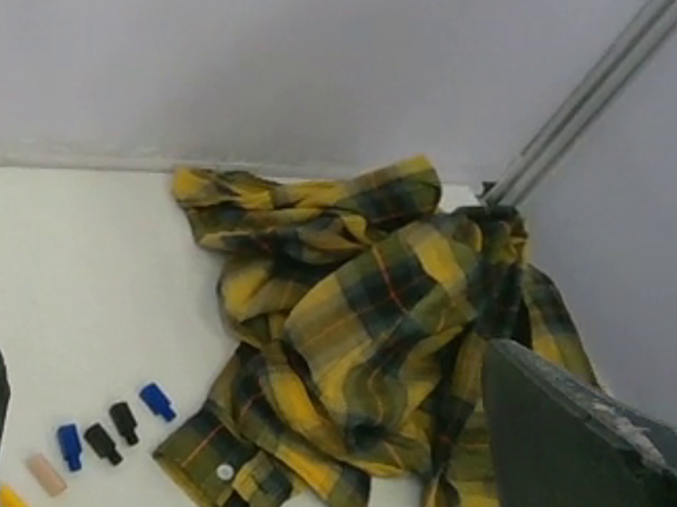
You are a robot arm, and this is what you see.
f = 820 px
Q1. Report the depth value at the spot at pixel (69, 90).
A: 69 cm
B: 151 cm
A1. A: 69 cm

Q2. Along the viewing direction, how far away is the spot at pixel (347, 284)?
A: 138 cm
B: 65 cm
C: 31 cm
A2. B: 65 cm

Q3. Depth to the spot at pixel (249, 149), please.
A: 50 cm
B: 85 cm
A3. B: 85 cm

Q4. Give me the range from the camera to the spot at pixel (439, 499).
A: 14 cm
B: 41 cm
C: 69 cm
D: 24 cm
A4. C: 69 cm

Q5. Please determine how far apart the spot at pixel (249, 149) and the spot at pixel (243, 207) are.
A: 3 cm
B: 10 cm
C: 5 cm
D: 2 cm
A5. B: 10 cm

Q6. Can you estimate how far the spot at pixel (69, 90) is from the spot at pixel (347, 284)?
A: 29 cm
B: 58 cm
A6. A: 29 cm

Q7. What's the distance from my viewpoint to the spot at pixel (274, 332)?
A: 255 cm
B: 70 cm
C: 107 cm
D: 165 cm
A7. B: 70 cm

Q8. Range to the spot at pixel (243, 207)?
A: 78 cm
B: 37 cm
C: 54 cm
D: 26 cm
A8. A: 78 cm

